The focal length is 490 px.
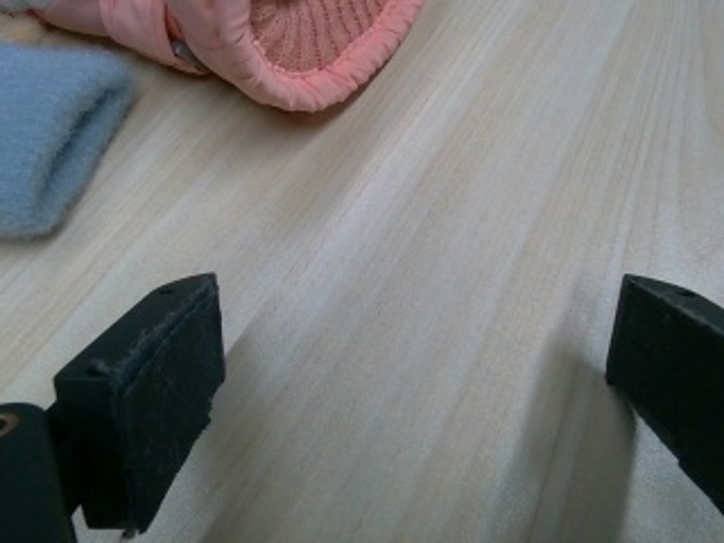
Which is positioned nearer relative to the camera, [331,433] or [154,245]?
[331,433]

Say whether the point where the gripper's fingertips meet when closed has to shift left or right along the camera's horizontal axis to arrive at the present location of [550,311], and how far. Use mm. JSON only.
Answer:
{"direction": "right", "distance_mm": 31}

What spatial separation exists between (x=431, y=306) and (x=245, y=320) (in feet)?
0.137

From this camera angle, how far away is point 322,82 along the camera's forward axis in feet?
0.417

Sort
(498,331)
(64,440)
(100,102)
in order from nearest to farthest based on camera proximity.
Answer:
(64,440) < (498,331) < (100,102)

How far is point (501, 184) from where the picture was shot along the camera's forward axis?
127 millimetres

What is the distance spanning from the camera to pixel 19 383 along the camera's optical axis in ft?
0.342

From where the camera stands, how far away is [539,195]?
125 millimetres

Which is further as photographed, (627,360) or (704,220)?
(704,220)

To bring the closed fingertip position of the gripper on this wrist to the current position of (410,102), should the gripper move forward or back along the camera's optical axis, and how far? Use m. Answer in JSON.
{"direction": "forward", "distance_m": 0.027}

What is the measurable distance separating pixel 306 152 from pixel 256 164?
0.53 inches

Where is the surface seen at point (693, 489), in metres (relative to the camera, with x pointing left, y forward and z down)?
(-0.065, 0.093, 0.043)

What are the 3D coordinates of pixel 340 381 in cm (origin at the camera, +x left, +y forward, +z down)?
(0.4, 10.4, 2.3)

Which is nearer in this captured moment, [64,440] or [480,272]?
[64,440]

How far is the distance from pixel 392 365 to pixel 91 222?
8.2 cm

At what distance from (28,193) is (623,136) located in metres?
0.151

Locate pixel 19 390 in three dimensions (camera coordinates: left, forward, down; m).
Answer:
(0.072, 0.104, 0.025)

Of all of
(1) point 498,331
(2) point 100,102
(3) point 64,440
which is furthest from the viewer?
(2) point 100,102

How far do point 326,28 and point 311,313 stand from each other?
0.242ft

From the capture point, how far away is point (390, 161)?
0.131 m

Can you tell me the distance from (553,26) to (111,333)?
156 millimetres

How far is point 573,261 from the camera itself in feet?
0.383

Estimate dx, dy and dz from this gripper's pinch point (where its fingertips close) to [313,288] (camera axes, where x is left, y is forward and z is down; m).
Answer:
(0.023, 0.001, -0.004)

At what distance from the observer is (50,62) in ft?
0.423

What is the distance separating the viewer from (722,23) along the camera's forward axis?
15.6cm

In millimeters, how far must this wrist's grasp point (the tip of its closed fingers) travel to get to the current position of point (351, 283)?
15

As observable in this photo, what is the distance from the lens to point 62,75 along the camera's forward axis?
0.125 m
